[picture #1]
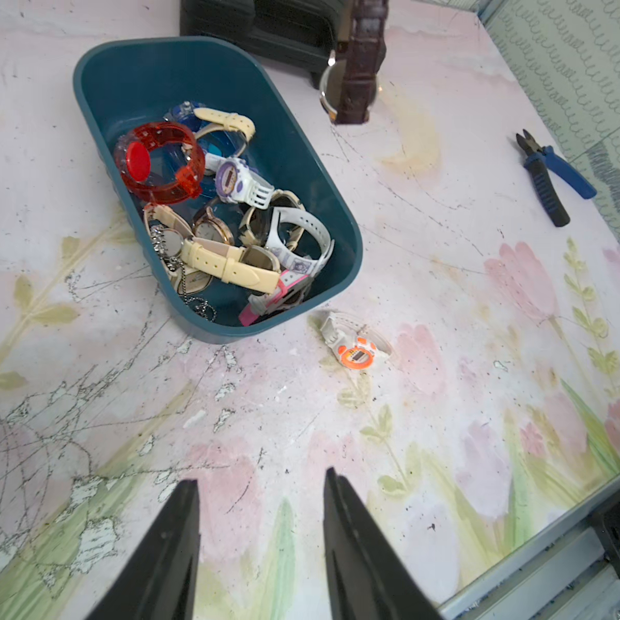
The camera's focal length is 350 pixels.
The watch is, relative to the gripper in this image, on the left.
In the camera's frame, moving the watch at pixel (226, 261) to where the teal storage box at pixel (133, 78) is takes 8.4 cm left, 15.1 cm up and 5.6 cm forward.
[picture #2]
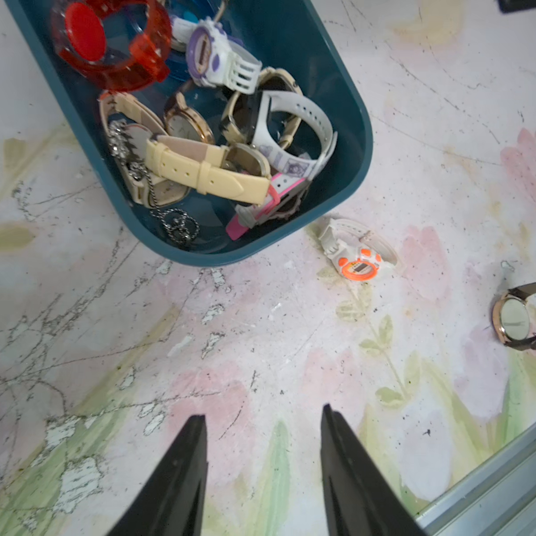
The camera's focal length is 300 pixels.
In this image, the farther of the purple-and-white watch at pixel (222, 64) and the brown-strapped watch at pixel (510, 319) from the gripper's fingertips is the brown-strapped watch.
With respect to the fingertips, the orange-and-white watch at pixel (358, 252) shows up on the right side of the frame.
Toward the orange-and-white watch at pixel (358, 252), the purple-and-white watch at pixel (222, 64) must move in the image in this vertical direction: down.
